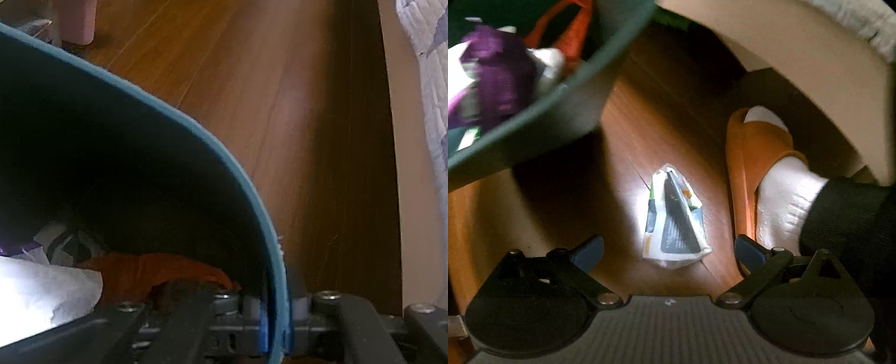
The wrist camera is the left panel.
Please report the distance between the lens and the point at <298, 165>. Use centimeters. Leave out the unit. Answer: 64
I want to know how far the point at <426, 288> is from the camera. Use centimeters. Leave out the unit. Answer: 28
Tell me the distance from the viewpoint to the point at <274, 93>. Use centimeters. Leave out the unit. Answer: 74
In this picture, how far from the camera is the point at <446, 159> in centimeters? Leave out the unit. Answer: 29
